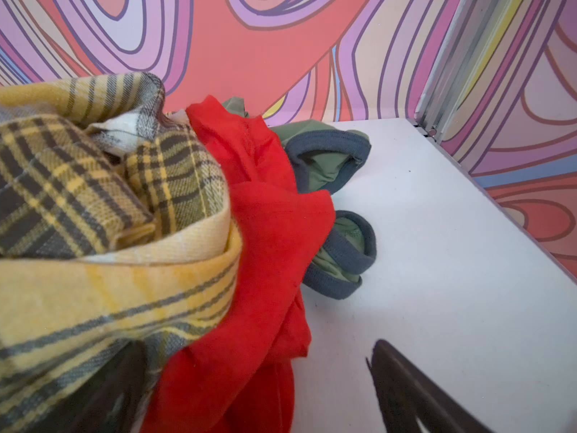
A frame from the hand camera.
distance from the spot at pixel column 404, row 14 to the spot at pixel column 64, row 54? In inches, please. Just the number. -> 18.8
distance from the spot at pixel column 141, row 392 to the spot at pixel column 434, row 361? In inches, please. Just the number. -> 6.7
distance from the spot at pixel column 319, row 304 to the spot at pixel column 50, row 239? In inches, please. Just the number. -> 6.4
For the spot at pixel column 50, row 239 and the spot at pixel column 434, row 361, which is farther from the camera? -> spot at pixel column 434, row 361
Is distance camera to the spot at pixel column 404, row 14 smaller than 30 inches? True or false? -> True
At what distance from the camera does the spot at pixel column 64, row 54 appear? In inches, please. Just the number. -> 11.8
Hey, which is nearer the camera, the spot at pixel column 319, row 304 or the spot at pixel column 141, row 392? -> spot at pixel column 141, row 392
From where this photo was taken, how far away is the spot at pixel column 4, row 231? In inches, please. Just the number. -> 2.4
